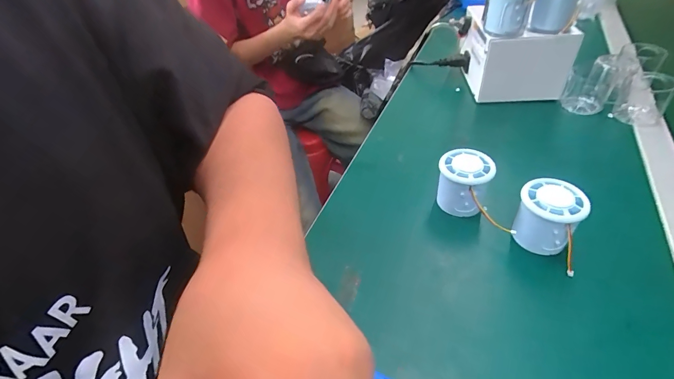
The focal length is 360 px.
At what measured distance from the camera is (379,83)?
3.709 feet

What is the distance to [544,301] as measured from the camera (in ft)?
1.056

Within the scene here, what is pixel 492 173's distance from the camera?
377 millimetres

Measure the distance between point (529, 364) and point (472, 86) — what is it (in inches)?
19.18

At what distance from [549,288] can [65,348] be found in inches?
14.54

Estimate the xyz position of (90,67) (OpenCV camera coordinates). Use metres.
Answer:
(-0.133, -0.066, 0.192)

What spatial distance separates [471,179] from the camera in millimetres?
368

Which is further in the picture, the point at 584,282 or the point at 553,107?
the point at 553,107

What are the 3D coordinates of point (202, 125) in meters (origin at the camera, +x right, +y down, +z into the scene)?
(-0.100, -0.048, 0.266)

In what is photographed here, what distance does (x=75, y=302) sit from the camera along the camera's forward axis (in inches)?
7.46

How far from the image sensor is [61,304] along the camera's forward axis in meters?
0.183

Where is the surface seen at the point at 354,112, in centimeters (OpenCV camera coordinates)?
(4.8, -20.7, 96.1)

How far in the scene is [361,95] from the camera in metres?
1.010

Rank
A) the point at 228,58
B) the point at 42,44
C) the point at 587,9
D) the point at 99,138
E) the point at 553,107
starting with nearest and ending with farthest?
the point at 42,44 < the point at 99,138 < the point at 228,58 < the point at 553,107 < the point at 587,9

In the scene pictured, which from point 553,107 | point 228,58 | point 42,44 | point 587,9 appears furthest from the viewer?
point 587,9

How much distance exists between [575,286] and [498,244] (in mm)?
76

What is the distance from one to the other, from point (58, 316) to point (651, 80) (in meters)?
0.737

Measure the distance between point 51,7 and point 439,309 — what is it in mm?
340

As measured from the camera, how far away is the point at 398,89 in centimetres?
64.3

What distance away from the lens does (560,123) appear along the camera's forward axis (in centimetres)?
52.4

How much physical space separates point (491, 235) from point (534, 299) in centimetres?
8.5

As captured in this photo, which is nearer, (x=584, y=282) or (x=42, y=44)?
(x=42, y=44)

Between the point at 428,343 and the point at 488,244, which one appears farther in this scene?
the point at 488,244
